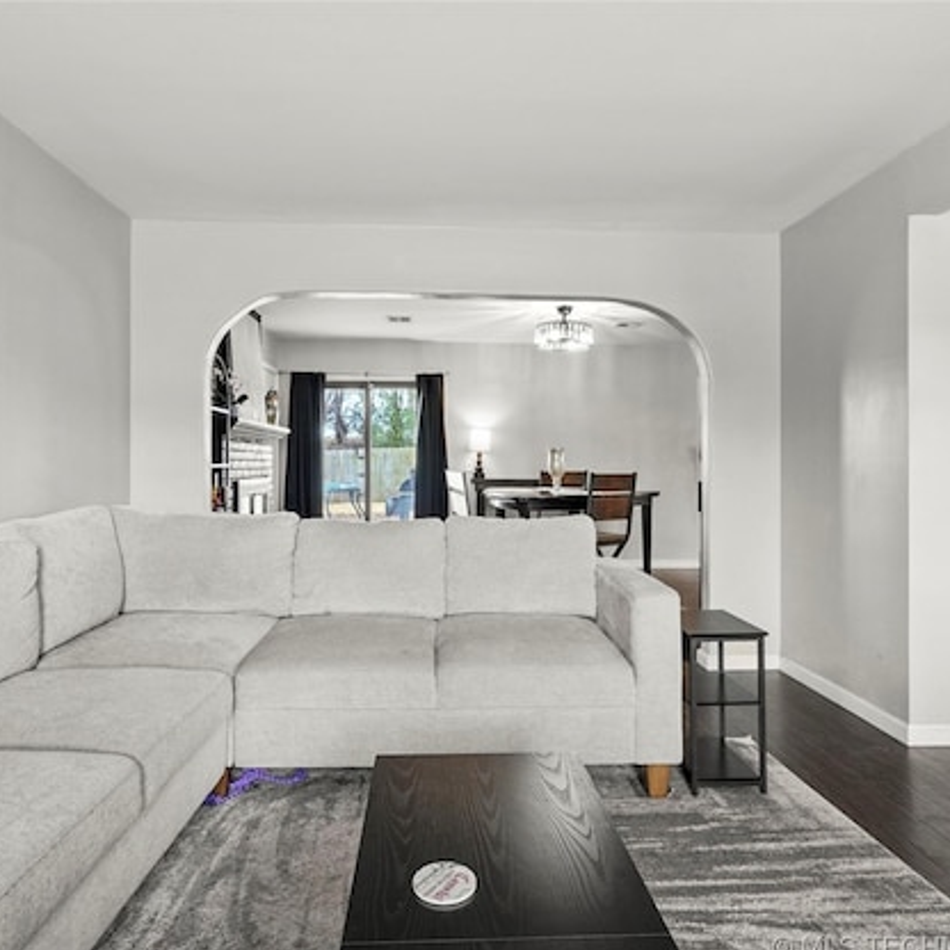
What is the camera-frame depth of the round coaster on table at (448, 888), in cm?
125.0
